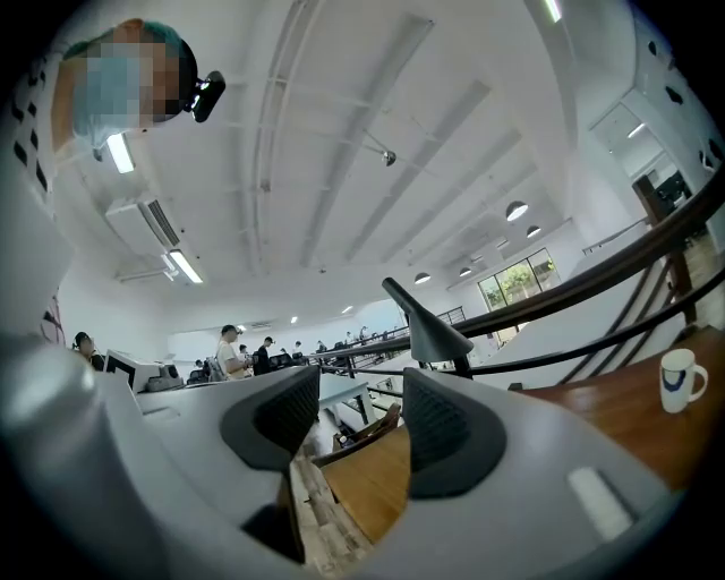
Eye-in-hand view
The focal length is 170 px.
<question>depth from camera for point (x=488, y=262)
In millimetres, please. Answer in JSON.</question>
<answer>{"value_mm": 5991}</answer>
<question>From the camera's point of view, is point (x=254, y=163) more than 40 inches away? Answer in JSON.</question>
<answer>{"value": true}</answer>
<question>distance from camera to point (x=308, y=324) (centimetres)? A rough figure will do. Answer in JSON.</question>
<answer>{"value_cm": 593}</answer>
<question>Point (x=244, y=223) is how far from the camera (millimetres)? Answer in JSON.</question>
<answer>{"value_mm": 3261}</answer>
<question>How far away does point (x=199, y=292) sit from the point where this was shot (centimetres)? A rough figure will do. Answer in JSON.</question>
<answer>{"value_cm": 440}</answer>
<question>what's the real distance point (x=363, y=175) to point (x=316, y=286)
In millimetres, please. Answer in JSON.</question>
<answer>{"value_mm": 3816}</answer>
